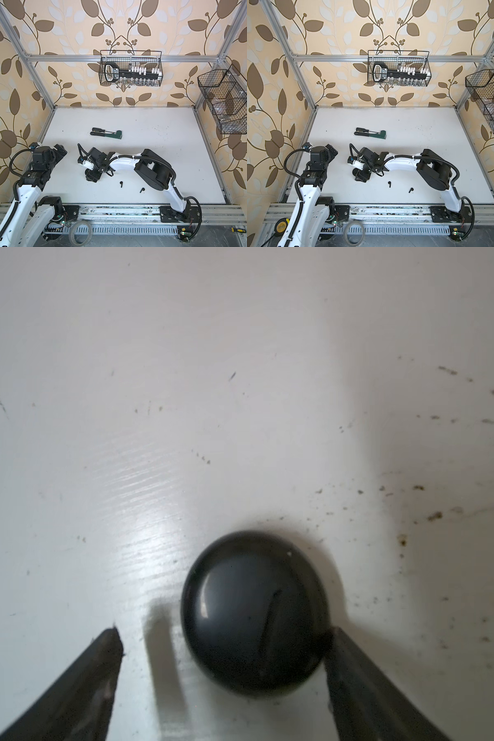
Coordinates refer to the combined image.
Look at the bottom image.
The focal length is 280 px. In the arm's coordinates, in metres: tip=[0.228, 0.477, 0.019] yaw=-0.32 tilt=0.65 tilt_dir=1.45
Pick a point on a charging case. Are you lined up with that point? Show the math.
Charging case: pixel (252, 610)
Spot straight below the gripper: (218, 646)
Error right in the picture ≈ 0.012 m
Error up in the picture ≈ 0.012 m
Picture right, in the arm's axes = (cos(yaw), sin(yaw)) = (cos(-0.32), sin(-0.32)) = (0.949, -0.315)
Picture up, in the arm's axes = (-sin(yaw), cos(yaw)) = (0.315, 0.949)
Move = error right × picture right + error up × picture up = 0.012 × (0.949, -0.315) + 0.012 × (0.315, 0.949) = (0.015, 0.008) m
New position = tip + move = (0.228, 0.477) + (0.015, 0.008) = (0.243, 0.485) m
Distance to move = √(0.015² + 0.008²) = 0.017 m
Lined up (within 0.02 m)? 0.017 < 0.02, so yes
